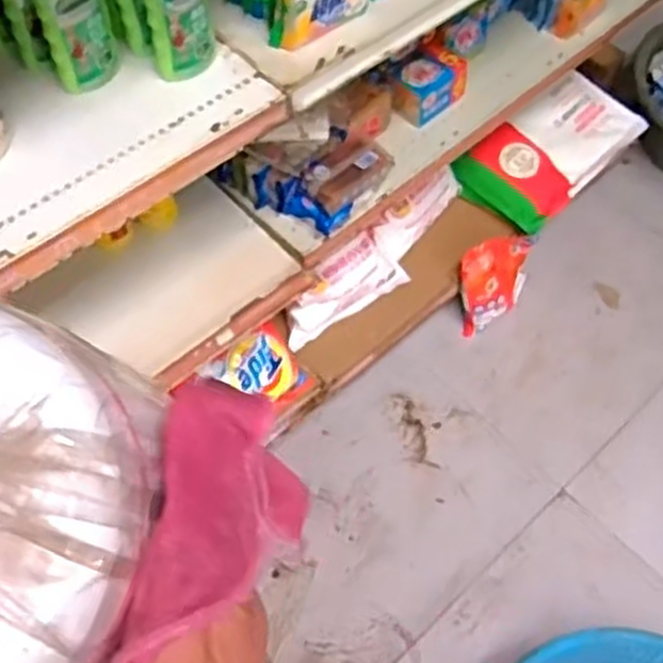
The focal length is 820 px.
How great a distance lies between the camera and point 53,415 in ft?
0.872

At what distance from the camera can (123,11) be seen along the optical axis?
2.831 ft

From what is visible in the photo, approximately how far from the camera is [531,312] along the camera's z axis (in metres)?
1.560

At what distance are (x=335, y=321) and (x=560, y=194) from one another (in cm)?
48.1

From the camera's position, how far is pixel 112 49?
0.875 meters

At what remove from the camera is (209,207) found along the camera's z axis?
1152 mm

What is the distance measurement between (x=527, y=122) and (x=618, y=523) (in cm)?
74.9

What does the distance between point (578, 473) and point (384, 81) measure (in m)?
0.730

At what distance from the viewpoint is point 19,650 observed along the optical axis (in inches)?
9.72

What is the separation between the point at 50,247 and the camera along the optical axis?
2.573 feet

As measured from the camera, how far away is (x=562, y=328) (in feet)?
5.064

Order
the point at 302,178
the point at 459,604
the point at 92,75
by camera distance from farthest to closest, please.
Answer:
the point at 459,604
the point at 302,178
the point at 92,75

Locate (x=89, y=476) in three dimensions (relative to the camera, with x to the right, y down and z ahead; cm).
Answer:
(-7.7, 4.6, 26.3)

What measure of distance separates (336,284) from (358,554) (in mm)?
451

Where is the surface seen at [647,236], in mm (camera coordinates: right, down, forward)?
(615, -186, 1581)

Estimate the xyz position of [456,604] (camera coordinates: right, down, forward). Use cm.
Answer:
(19.8, 43.1, 127.6)

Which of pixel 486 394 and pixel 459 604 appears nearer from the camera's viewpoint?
pixel 459 604

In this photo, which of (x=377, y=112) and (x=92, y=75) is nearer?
(x=92, y=75)

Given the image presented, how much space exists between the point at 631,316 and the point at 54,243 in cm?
111.8

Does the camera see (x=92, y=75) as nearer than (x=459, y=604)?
Yes

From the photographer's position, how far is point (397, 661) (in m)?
1.230

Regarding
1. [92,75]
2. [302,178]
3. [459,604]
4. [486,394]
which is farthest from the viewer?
[486,394]

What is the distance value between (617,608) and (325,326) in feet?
2.186
